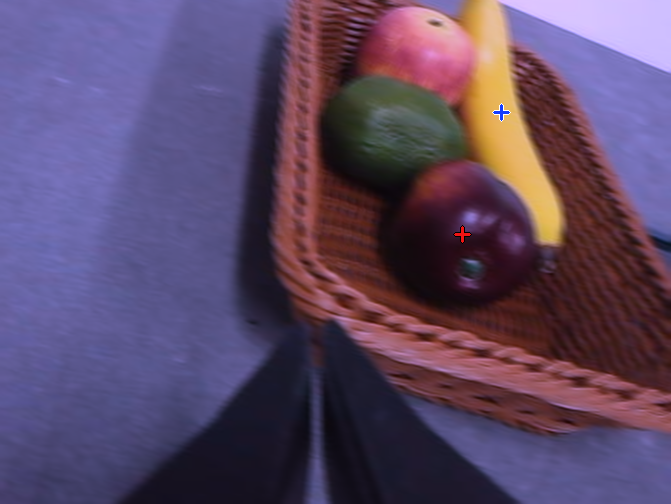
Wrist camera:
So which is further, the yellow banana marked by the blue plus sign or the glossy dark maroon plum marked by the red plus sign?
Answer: The yellow banana
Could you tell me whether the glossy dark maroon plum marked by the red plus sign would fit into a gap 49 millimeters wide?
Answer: No
